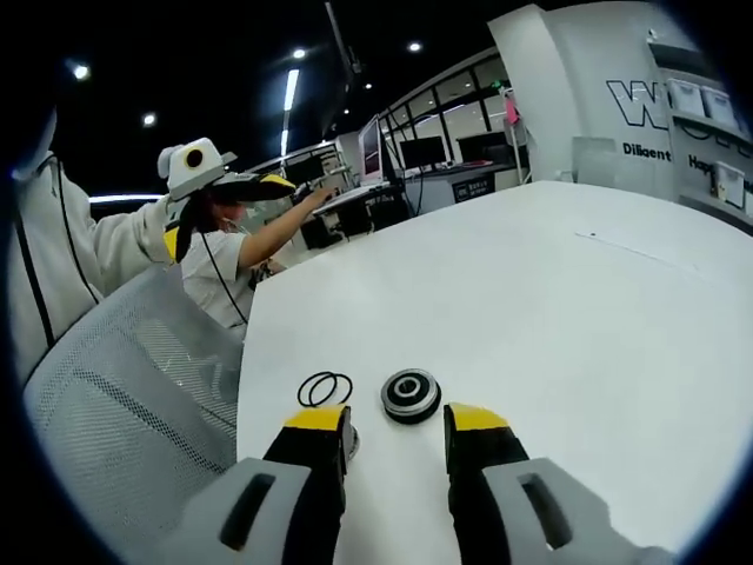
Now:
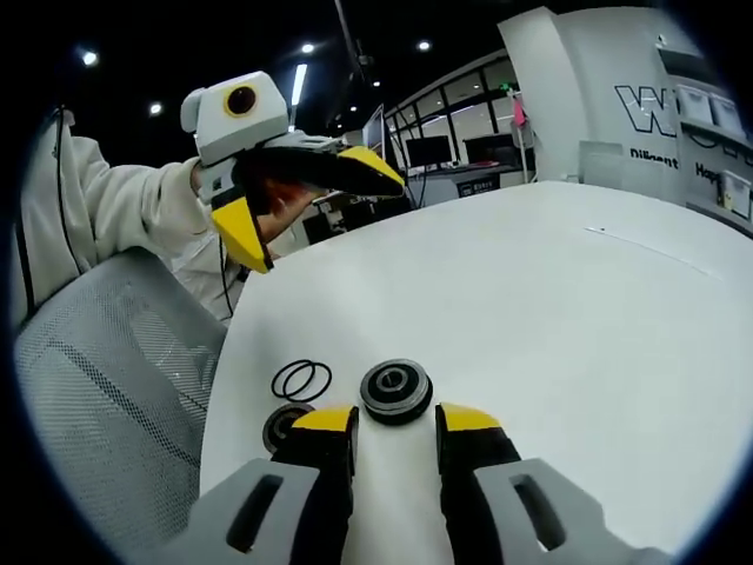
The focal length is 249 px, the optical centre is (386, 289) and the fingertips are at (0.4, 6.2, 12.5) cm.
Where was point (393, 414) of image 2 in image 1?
[409, 415]
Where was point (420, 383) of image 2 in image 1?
[431, 389]
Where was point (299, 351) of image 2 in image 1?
[318, 363]
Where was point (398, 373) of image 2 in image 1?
[412, 381]
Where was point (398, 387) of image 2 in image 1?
[412, 393]
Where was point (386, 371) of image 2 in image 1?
[402, 379]
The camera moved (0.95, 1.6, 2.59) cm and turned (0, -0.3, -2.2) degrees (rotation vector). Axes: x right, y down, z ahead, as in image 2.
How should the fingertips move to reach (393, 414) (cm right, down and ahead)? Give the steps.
In image 1: (409, 415)
Lens distortion: too large to triangulate
Depth ≈ 12.4 cm
Right of the camera ≈ 0.4 cm
Down from the camera ≈ 6.8 cm
From the fingertips = (right, down, depth) - fingertips = (0.4, 6.8, 12.4) - (0.4, 6.2, 12.5) = (0.0, 0.6, -0.1) cm
Would the fingertips close on that exact spot? yes
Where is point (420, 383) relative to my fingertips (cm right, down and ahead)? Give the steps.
In image 1: (431, 389)
Lens distortion: small
With the camera's turn undone = (431, 389) rotated by (0, 0.3, 2.2) degrees = (428, 391)
Shift in x = 428 - 420 = 8 px, too small to triangulate
Depth ≈ 13.3 cm
Right of the camera ≈ 1.9 cm
Down from the camera ≈ 5.3 cm
From the fingertips = (right, down, depth) - fingertips = (1.9, 5.3, 13.3) - (0.4, 6.2, 12.5) = (1.5, -0.9, 0.8) cm
Would the fingertips close on that exact spot? maybe
